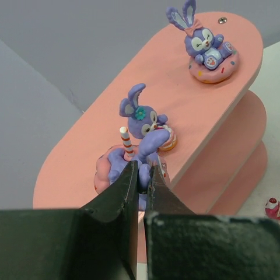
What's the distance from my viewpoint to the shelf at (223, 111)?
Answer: About 26.0 cm
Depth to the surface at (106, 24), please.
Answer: About 62.2 cm
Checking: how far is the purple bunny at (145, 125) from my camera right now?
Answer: About 23.2 cm
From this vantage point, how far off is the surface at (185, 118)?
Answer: About 27.6 cm
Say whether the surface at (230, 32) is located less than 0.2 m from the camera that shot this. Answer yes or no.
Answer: No
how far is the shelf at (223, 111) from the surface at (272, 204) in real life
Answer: About 29.9 cm
